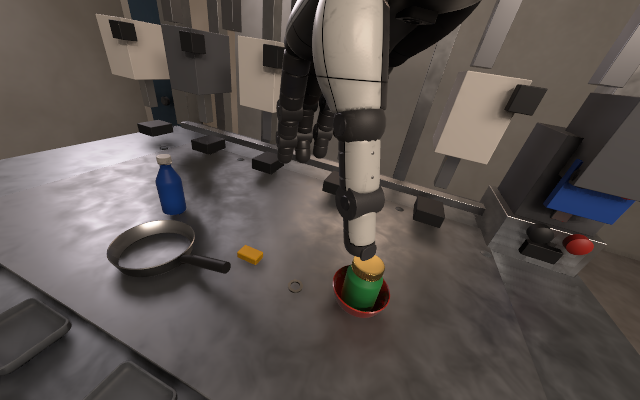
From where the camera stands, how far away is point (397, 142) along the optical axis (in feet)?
8.795

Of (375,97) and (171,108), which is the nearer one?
(375,97)

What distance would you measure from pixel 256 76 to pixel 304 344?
2.203 feet

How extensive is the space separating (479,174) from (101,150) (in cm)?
301.4

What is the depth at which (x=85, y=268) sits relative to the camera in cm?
44.4

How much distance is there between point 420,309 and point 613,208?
0.491m

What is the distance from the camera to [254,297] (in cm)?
44.2

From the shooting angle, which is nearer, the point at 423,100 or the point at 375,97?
the point at 375,97

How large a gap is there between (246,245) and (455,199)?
69.6 centimetres

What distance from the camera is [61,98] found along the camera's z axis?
7.737 ft

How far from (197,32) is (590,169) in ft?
3.431

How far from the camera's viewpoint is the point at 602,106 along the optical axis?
500 millimetres

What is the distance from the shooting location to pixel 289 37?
17.6 centimetres

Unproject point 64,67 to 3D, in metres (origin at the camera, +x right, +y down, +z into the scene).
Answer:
(-2.519, -1.306, 2.311)

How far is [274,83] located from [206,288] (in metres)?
0.546

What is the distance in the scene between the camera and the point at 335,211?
734mm

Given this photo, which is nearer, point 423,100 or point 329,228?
point 329,228

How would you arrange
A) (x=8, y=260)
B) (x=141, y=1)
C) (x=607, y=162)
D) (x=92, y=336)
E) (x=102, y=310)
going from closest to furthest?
1. (x=92, y=336)
2. (x=102, y=310)
3. (x=8, y=260)
4. (x=607, y=162)
5. (x=141, y=1)

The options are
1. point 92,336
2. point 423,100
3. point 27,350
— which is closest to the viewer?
point 27,350

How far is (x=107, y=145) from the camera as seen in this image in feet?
3.033

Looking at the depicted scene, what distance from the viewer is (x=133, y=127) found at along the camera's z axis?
3.059 metres

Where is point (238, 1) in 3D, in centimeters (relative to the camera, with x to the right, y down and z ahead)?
(-29.3, -71.3, 84.2)

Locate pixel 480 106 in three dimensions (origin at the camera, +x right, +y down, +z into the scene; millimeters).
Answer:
(349, -203, 509)
